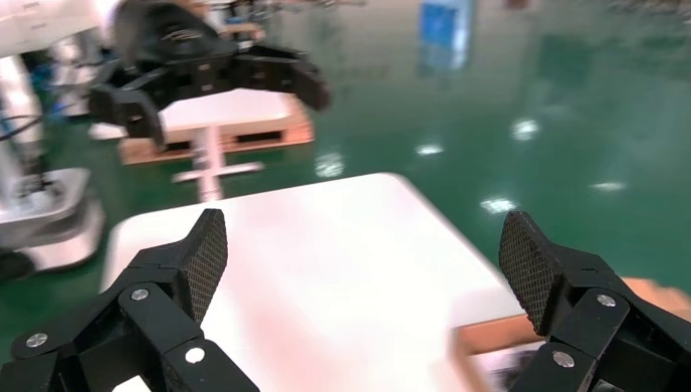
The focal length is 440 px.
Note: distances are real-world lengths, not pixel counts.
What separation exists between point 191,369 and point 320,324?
1.760ft

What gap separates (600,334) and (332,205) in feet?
2.496

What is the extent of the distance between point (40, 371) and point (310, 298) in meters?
0.570

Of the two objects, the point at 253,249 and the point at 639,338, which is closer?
the point at 639,338

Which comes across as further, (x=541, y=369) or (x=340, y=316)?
(x=340, y=316)

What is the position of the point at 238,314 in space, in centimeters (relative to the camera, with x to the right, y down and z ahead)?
(-14.7, 16.2, 59.9)

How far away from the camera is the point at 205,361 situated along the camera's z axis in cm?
7.9

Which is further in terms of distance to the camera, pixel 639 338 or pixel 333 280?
pixel 333 280

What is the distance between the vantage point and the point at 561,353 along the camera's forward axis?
83 mm

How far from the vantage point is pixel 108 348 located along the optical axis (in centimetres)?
9.1

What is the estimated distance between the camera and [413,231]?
0.789 metres

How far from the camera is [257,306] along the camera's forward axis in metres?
0.613

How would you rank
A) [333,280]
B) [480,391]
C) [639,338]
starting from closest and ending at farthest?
[639,338] < [480,391] < [333,280]

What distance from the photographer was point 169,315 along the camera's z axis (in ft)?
0.298

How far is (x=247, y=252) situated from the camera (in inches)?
28.02

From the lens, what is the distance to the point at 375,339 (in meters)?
0.577

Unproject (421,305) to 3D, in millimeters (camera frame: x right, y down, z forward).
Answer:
(109, 158, 634)

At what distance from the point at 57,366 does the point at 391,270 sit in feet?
2.073

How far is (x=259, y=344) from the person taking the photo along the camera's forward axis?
558mm

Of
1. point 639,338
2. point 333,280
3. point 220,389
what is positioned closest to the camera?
point 220,389

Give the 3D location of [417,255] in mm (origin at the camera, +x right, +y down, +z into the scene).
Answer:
(119, 99, 729)

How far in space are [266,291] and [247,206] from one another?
0.776ft

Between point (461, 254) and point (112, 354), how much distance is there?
690 mm
